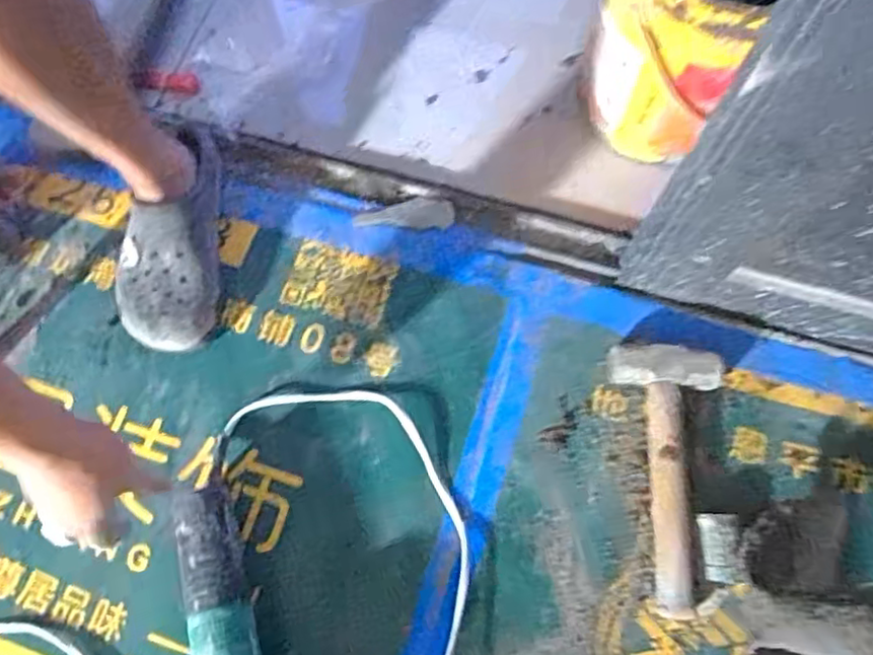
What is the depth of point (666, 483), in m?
0.621
